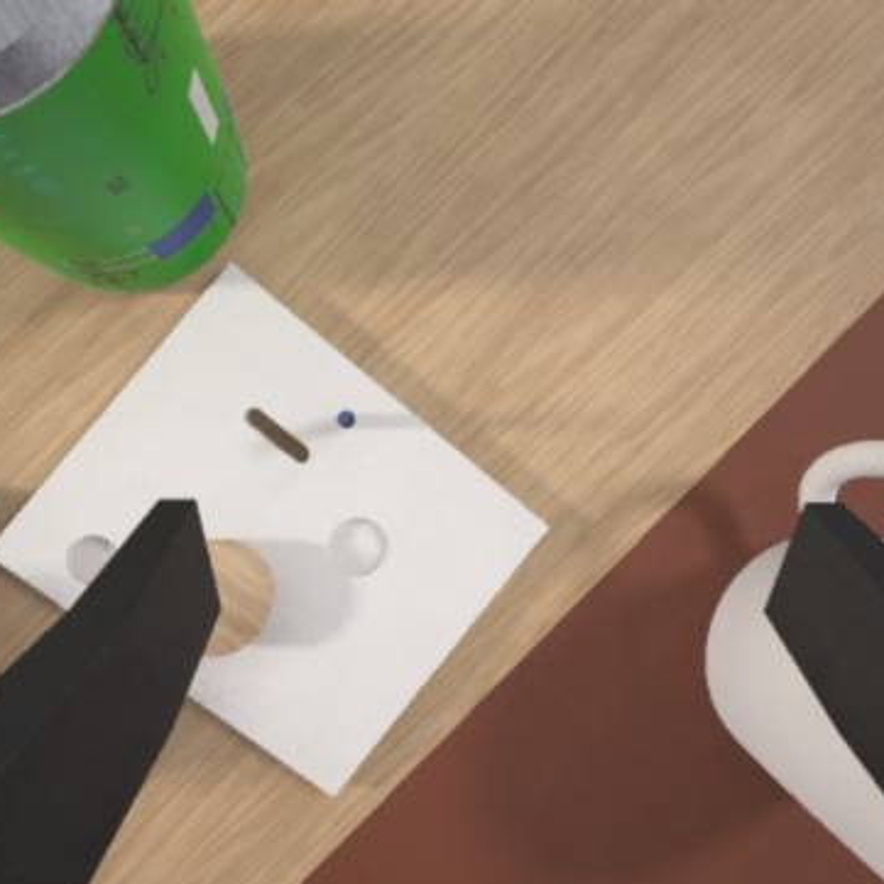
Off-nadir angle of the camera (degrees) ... 8 degrees
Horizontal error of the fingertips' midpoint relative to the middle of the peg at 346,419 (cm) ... 3.3 cm
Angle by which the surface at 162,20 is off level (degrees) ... 90 degrees
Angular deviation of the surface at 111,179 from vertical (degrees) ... 0 degrees
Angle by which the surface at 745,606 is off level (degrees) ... 85 degrees
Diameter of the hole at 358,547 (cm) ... 1.9 cm
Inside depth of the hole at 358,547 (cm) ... 0.4 cm
